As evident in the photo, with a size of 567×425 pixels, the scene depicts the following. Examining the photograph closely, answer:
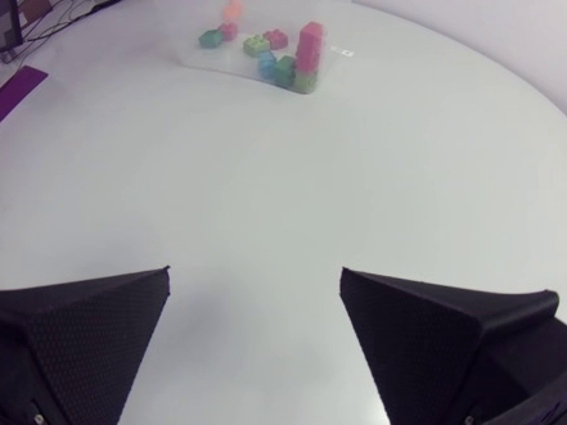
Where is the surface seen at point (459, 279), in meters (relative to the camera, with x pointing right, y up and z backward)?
(0.175, -0.067, -0.247)

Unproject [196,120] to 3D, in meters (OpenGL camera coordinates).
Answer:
(-0.111, 0.119, -0.349)

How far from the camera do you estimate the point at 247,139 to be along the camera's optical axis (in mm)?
331

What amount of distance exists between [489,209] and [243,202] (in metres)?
0.28

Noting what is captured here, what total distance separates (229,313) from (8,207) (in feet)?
1.22

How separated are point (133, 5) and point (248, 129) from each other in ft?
2.34

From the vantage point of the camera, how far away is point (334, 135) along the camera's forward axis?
1.095 feet

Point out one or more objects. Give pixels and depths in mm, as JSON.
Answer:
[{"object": "bricks", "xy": [283, 55], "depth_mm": 324}]

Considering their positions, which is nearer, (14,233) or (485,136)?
(14,233)

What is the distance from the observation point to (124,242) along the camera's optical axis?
0.27 metres

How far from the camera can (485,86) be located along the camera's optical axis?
1.330 feet

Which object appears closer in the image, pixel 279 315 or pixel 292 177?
pixel 279 315

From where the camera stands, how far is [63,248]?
0.26 meters

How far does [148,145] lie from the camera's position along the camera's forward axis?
1.085ft

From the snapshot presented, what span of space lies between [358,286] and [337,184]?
213 mm

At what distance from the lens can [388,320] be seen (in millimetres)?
76

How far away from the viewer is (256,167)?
0.31 meters

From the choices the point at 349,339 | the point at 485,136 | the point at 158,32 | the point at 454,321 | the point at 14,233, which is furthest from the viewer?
the point at 158,32
